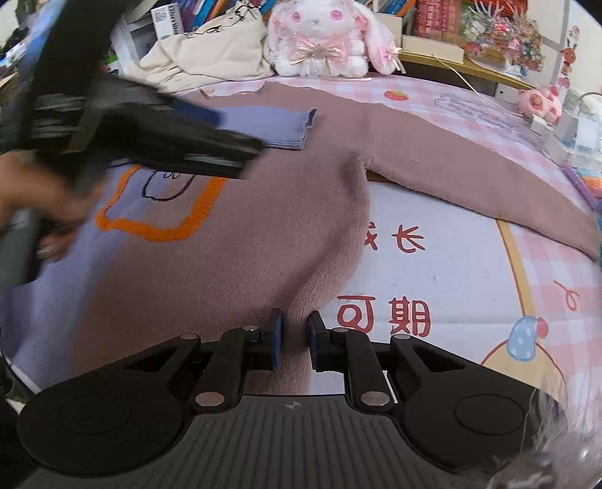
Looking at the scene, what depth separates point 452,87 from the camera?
38.3 cm

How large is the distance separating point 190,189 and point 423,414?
0.807 feet

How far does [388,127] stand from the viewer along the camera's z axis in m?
0.271

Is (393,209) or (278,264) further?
(393,209)

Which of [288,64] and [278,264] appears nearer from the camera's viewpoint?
[278,264]

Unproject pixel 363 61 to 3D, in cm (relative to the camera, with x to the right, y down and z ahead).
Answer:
(11.7, -30.4, 36.6)

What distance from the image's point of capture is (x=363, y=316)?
16.8 centimetres

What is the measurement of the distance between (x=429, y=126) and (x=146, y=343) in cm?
34.2

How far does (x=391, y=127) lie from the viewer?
0.272 metres

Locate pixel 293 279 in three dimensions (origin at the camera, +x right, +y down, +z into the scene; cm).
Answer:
(0.1, 1.7, 16.8)

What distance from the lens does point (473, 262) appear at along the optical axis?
18.1cm

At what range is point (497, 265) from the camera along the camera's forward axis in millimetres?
177

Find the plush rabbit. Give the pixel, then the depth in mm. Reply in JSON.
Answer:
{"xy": [320, 38], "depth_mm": 341}

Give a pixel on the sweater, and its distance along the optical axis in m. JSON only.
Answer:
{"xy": [241, 263], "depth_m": 0.190}

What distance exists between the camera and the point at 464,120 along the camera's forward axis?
30.7 cm

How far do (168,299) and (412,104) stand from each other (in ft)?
1.262

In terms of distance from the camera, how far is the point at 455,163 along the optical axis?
0.781 feet

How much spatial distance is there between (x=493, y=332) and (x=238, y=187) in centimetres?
22.9

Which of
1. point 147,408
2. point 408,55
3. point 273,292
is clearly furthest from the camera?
point 408,55
